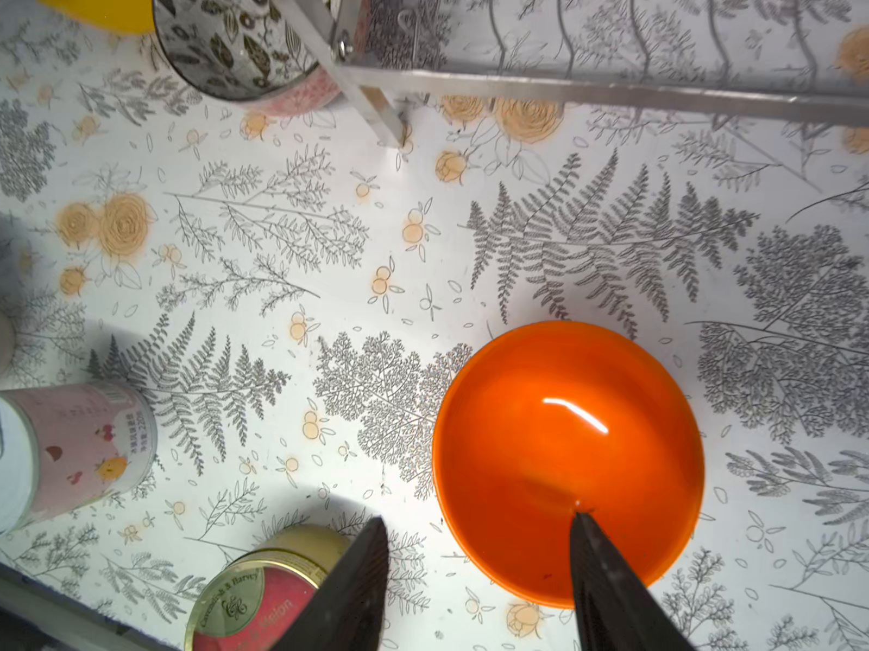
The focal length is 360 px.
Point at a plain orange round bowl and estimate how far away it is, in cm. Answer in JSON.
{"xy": [565, 430], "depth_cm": 19.5}
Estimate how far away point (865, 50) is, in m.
0.19
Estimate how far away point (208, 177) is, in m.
0.25
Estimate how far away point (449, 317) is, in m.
0.22
